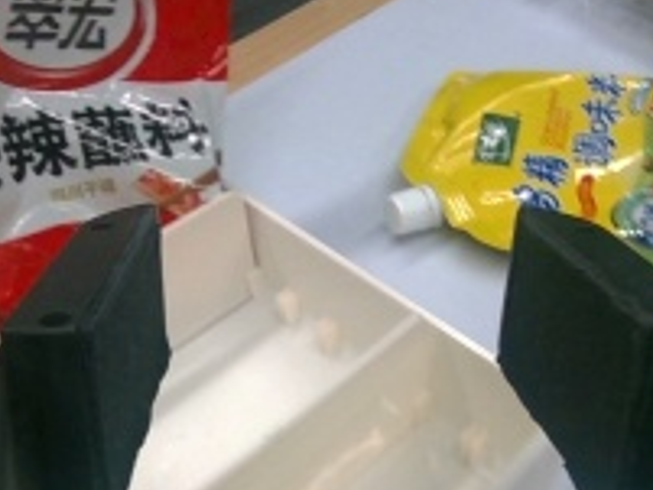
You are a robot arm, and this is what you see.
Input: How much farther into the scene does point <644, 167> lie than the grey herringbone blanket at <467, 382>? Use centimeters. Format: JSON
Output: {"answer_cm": null}
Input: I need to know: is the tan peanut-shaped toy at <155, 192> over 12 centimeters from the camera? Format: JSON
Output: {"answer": null}
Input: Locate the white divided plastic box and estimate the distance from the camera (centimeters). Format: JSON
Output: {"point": [336, 439], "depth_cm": 23.5}
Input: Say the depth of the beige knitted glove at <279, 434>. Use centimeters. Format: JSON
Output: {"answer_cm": null}
